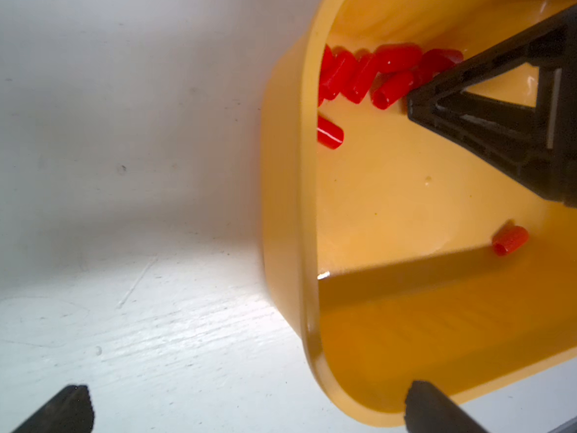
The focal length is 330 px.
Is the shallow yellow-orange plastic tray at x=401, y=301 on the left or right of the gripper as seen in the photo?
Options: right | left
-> right
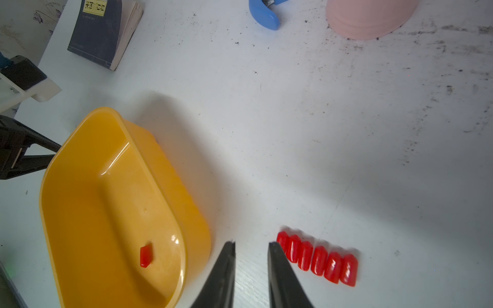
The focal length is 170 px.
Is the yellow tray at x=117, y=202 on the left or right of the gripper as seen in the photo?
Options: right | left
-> left
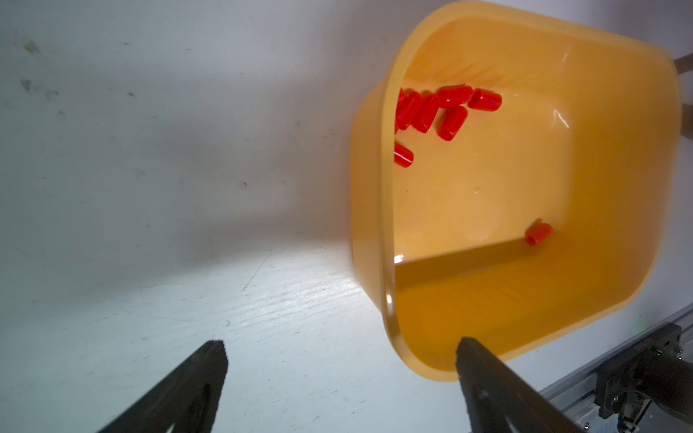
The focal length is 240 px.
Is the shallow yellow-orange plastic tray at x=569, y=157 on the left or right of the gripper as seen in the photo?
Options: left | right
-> right
